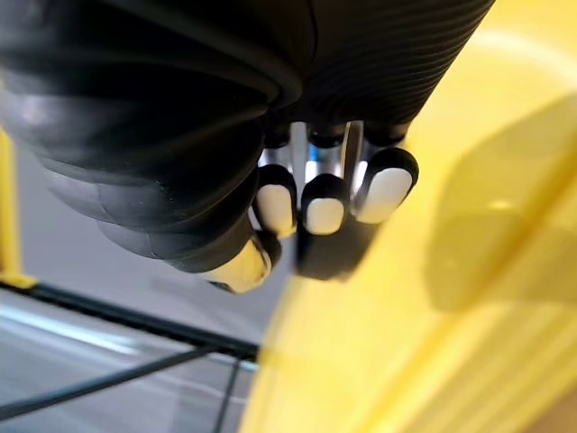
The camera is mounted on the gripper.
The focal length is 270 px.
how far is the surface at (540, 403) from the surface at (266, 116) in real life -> roughly 15.6 centimetres
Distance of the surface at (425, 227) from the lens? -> roughly 13.6 centimetres
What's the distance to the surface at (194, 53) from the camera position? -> roughly 4.2 centimetres
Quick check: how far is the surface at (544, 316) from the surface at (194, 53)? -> roughly 12.4 centimetres
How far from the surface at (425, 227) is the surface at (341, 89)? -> roughly 9.2 centimetres
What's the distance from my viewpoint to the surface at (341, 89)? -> roughly 7.0 centimetres
